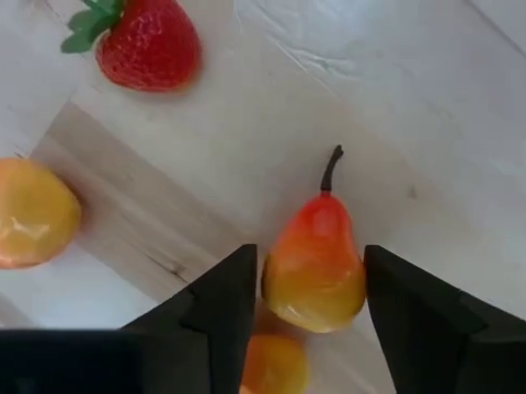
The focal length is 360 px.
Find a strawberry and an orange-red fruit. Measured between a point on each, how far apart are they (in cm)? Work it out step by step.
Strawberry: pixel (149, 48), depth: about 9.0 cm
Orange-red fruit: pixel (12, 207), depth: about 9.1 cm
Offset across the image: about 5.4 cm
Depth offset = 9.1 - 9.0 = 0.1 cm
Straight-line distance = sqrt(offset across the image^2 + depth offset^2) = sqrt(5.4^2 + 0.1^2) = 5.4 cm
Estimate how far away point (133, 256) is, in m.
0.119
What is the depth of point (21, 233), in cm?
9.3
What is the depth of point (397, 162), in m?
0.109
